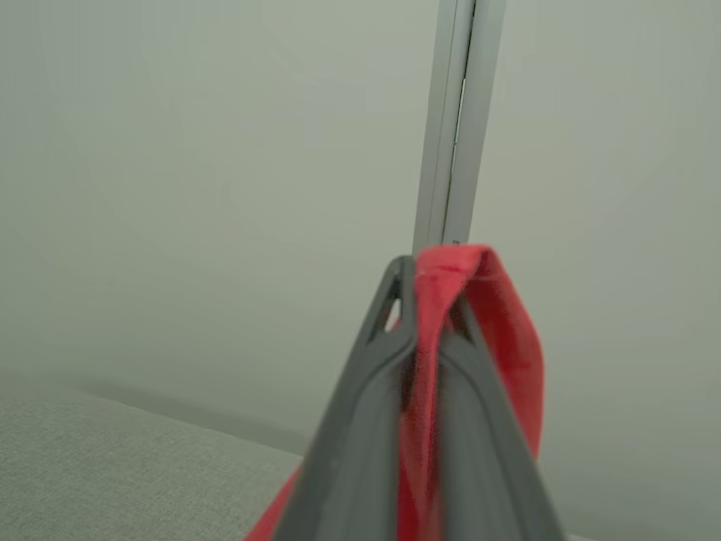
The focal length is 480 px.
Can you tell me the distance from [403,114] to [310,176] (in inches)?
5.67

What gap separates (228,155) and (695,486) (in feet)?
2.399

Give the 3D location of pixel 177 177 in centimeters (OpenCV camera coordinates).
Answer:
(-24.8, -12.9, 68.4)

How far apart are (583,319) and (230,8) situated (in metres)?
0.563

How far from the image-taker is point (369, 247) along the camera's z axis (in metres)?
0.613

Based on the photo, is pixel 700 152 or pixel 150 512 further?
pixel 700 152

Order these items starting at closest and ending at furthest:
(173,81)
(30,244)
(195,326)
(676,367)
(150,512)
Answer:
1. (150,512)
2. (676,367)
3. (173,81)
4. (195,326)
5. (30,244)

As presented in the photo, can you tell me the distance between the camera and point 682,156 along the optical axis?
44.7 cm

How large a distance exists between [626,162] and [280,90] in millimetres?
410

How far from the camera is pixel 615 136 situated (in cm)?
46.6

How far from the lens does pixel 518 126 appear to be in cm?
50.0

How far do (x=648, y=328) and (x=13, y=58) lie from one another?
3.053ft

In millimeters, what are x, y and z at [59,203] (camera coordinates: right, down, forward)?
(-455, -103, 779)

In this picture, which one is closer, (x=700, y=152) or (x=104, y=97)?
(x=700, y=152)

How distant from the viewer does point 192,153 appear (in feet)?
2.173

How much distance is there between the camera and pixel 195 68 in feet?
2.034

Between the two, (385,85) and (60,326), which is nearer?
(385,85)

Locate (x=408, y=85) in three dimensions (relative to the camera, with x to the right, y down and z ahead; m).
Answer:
(0.054, -0.212, 0.530)

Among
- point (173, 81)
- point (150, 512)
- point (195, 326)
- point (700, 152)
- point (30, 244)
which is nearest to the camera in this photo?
point (150, 512)

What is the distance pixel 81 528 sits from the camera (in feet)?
1.170

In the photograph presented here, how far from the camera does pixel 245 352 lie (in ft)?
2.435

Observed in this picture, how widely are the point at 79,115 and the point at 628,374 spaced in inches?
31.93

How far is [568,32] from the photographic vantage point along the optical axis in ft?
1.481
